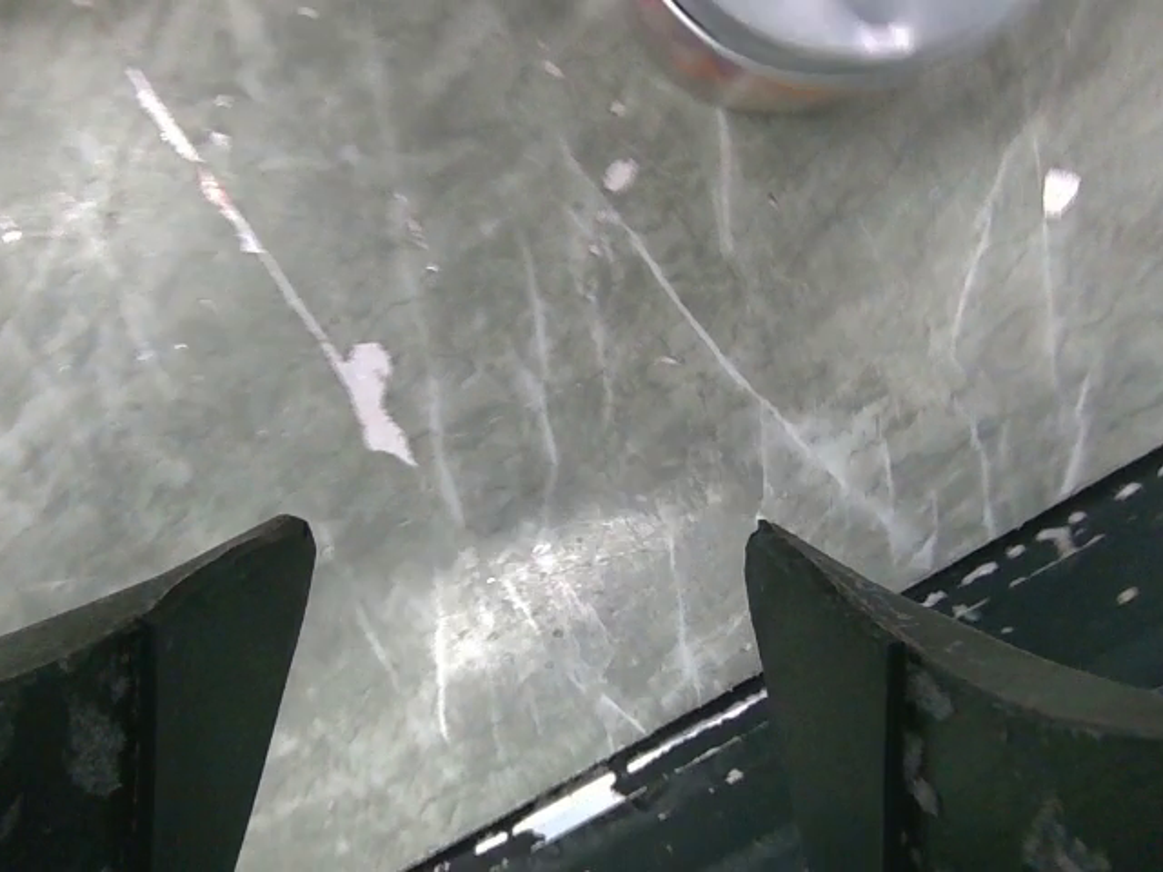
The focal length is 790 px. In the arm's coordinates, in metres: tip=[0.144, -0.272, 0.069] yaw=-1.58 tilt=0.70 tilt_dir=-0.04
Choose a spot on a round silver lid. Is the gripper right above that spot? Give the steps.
Round silver lid: at (829, 37)
Spot straight below the gripper: (528, 465)
Offset right in the image ≈ 0.047 m
Offset up in the image ≈ 0.084 m
Image right, in the arm's axes = (cos(yaw), sin(yaw)) = (cos(-1.58), sin(-1.58)) = (-0.009, -1.000)
Image up, in the arm's axes = (-sin(yaw), cos(yaw)) = (1.000, -0.009)
Move = offset right × image right + offset up × image up = 0.047 × (-0.009, -1.000) + 0.084 × (1.000, -0.009) = (0.084, -0.048) m
Goal = tip + move = (0.144, -0.272) + (0.084, -0.048) = (0.228, -0.320) m
Length of the move = √(0.084² + (-0.048)²) = 0.097 m
Lined up (within 0.02 m)? 0.097 ≥ 0.02, so no
